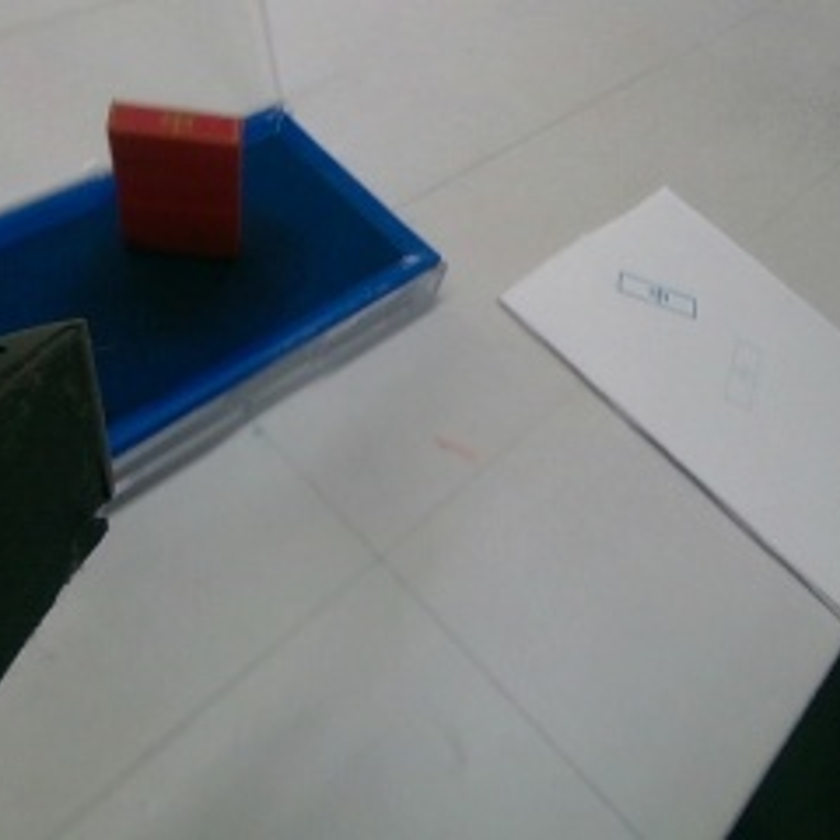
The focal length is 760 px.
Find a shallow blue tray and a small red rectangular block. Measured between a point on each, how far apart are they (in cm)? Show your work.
Shallow blue tray: pixel (19, 285), depth ≈ 20.6 cm
Small red rectangular block: pixel (176, 180), depth ≈ 20.0 cm
Offset across the image ≈ 5.2 cm
Depth offset = 20.6 - 20.0 = 0.6 cm
Total distance = √(offset across the image² + depth offset²) = √(5.2² + 0.6²) = 5.2 cm
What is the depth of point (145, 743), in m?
0.167
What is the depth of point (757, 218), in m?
0.316
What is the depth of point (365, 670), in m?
0.187
